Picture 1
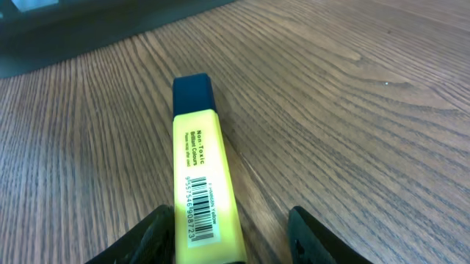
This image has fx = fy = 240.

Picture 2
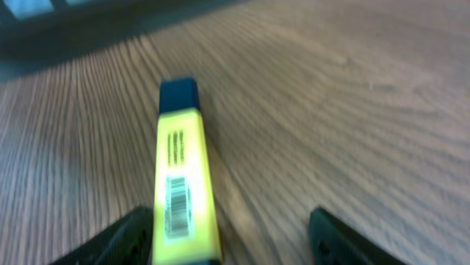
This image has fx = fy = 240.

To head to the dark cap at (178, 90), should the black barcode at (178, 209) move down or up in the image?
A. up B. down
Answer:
A
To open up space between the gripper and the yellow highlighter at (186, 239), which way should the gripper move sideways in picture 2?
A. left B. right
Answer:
B
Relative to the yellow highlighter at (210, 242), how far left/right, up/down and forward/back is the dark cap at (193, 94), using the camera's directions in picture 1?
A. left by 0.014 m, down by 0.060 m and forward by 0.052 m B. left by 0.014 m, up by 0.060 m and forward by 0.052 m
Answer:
B
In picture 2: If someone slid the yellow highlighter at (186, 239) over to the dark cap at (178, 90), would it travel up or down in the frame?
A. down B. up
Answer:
B
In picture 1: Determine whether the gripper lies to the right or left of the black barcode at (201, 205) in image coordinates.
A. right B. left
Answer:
A
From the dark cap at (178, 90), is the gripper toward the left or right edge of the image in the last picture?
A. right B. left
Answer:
A
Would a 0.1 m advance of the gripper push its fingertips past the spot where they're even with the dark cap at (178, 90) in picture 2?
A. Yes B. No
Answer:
A
